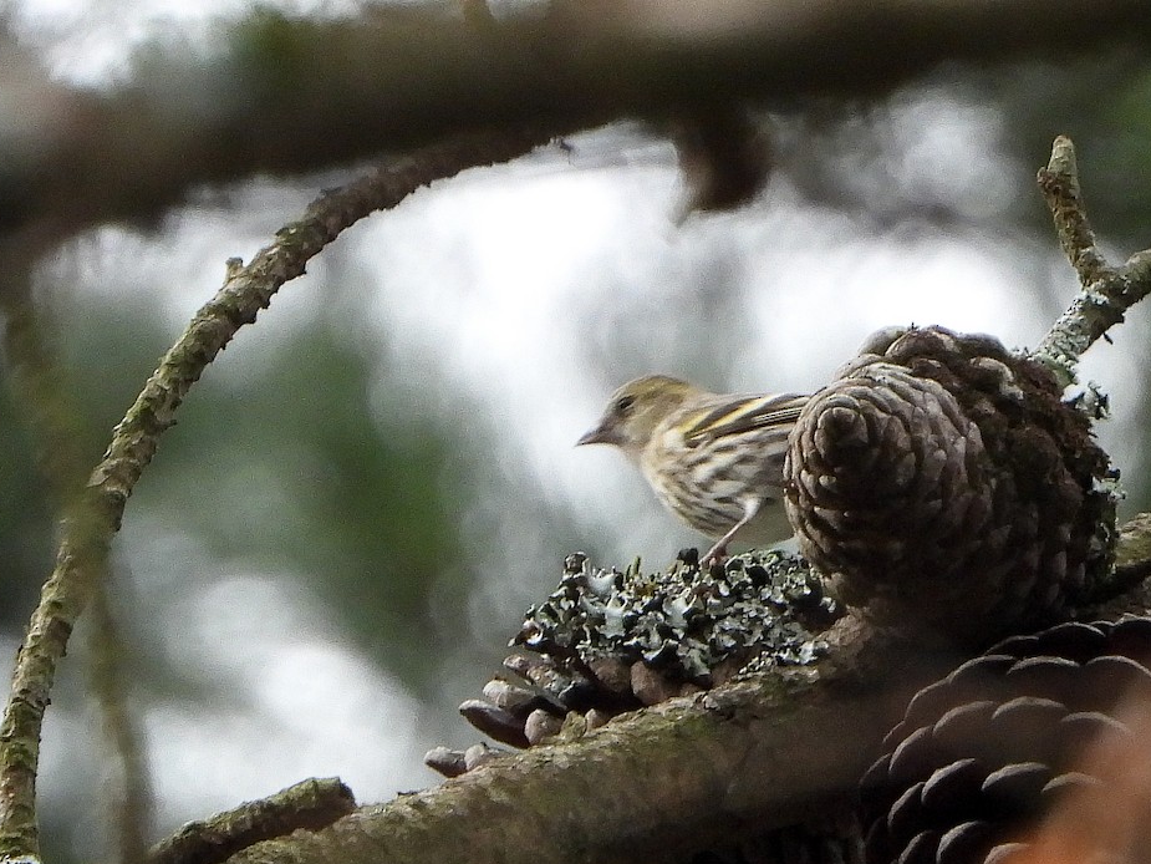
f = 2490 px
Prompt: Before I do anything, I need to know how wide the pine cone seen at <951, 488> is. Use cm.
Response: About 6.5 centimeters across.

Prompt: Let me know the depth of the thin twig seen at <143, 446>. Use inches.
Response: Estimated at 21.1 inches.

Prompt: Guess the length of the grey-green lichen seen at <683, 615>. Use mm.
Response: I'd guess 75 millimeters.

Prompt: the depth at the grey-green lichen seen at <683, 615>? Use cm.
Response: Maybe 58.9 centimeters.

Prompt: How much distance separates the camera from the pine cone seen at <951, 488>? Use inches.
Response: It's roughly 21.6 inches from the lens.

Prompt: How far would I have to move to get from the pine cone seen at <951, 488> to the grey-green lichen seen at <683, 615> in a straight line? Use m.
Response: 0.077 meters

